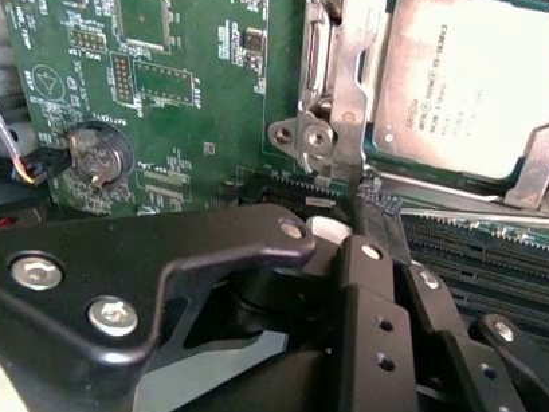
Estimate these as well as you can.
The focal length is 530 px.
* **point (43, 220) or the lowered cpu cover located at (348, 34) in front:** the lowered cpu cover located at (348, 34)
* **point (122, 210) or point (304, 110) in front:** point (304, 110)
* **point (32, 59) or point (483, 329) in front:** point (483, 329)
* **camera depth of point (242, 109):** 16.6 cm
